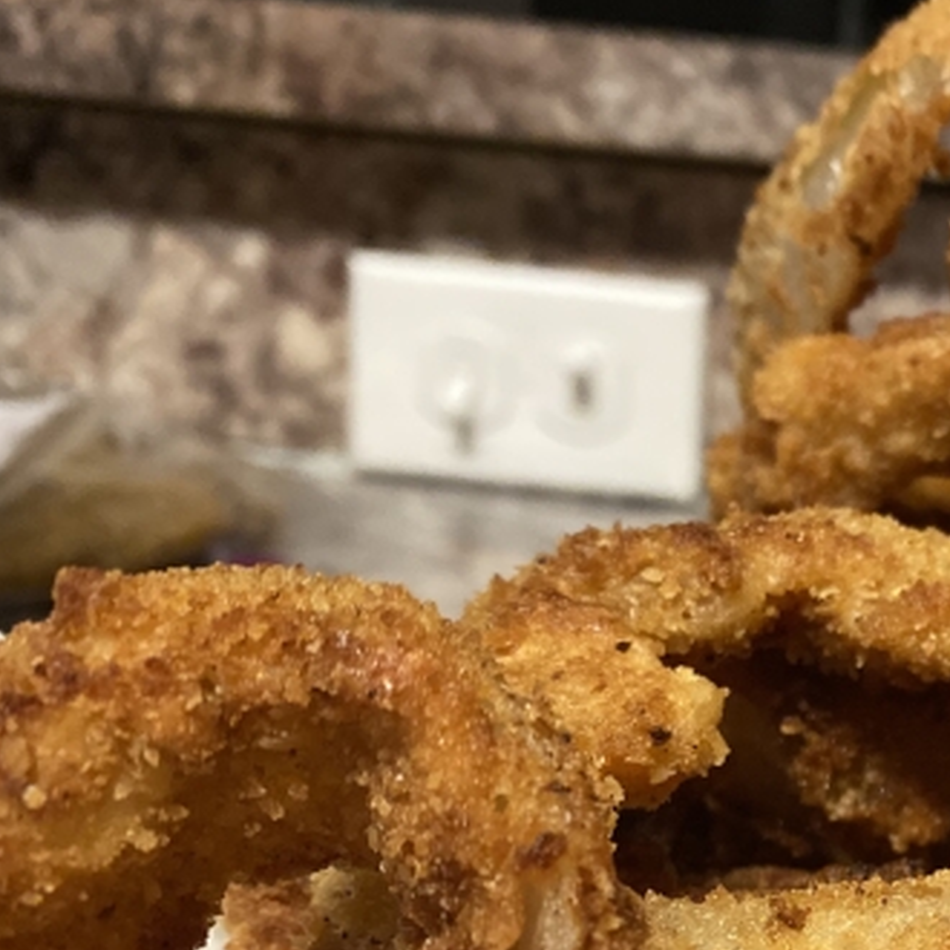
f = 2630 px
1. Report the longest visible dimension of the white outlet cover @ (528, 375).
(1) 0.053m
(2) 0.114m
(2) 0.114m
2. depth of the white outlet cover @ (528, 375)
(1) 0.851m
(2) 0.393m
(1) 0.851m
